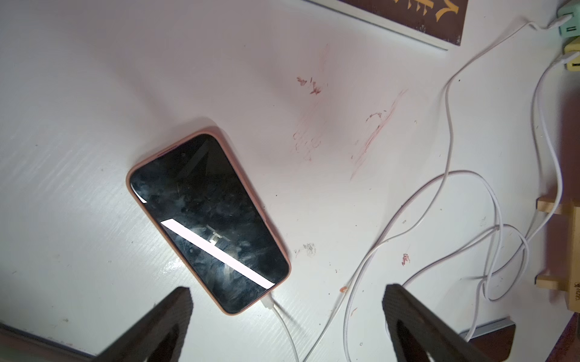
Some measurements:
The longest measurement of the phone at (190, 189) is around 14.9 centimeters.
